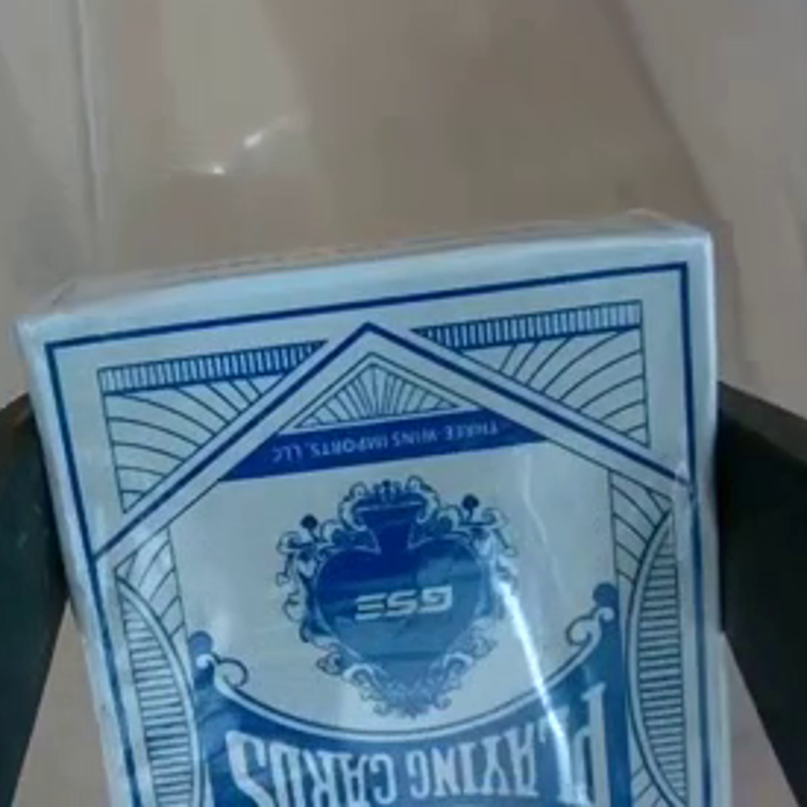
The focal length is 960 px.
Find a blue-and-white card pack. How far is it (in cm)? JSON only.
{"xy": [380, 441], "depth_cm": 9.3}
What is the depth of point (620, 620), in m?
0.10
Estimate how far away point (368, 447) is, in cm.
9.3
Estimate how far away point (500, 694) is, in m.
0.10
